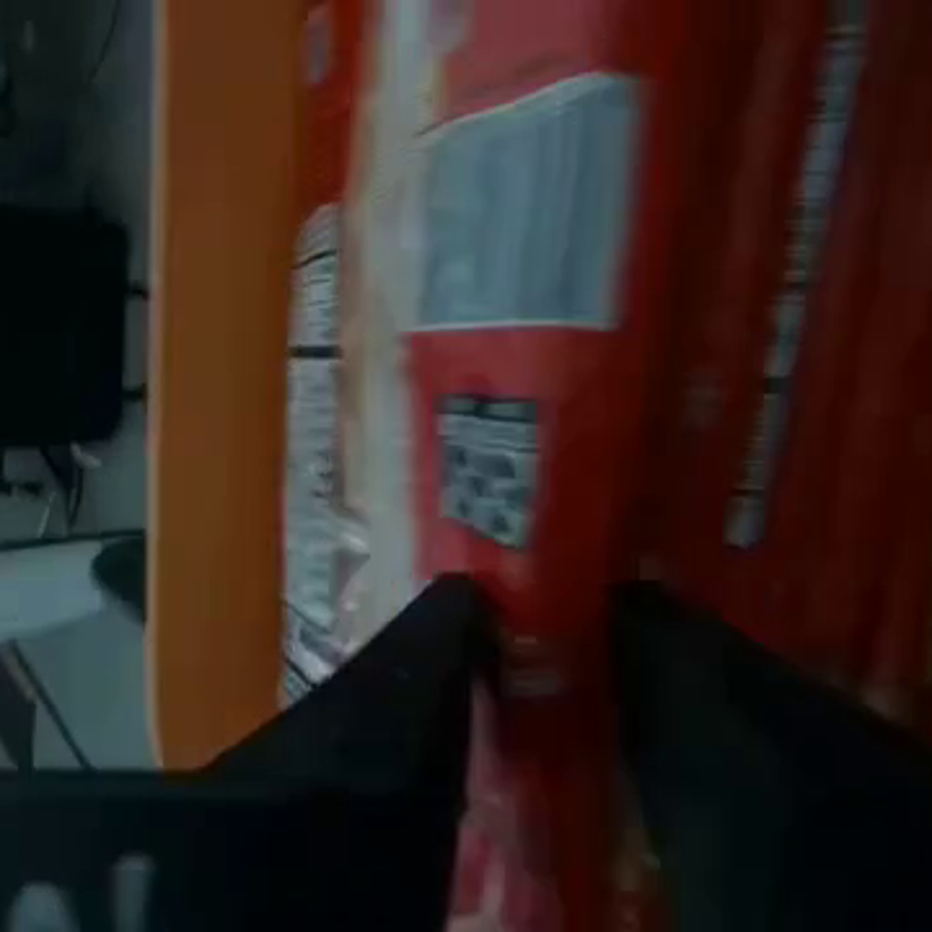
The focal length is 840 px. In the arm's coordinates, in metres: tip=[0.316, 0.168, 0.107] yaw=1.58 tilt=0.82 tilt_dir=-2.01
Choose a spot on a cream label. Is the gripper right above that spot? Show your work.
Cream label: at (511, 412)
Where the gripper would land: (557, 620)
Error right in the image ≈ 0.000 m
Error up in the image ≈ 0.027 m
Image right, in the arm's axes = (cos(yaw), sin(yaw)) = (cos(1.58), sin(1.58)) = (-0.009, 1.000)
Image up, in the arm's axes = (-sin(yaw), cos(yaw)) = (-1.000, -0.009)
Move = error right × image right + error up × image up = 0.000 × (-0.009, 1.000) + 0.027 × (-1.000, -0.009) = (-0.027, 0.000) m
Target = tip + move = (0.316, 0.168) + (-0.027, 0.000) = (0.289, 0.168) m
Length of the move = √((-0.027)² + 0.000²) = 0.027 m
Lined up (within 0.02 m)? 0.027 ≥ 0.02, so no
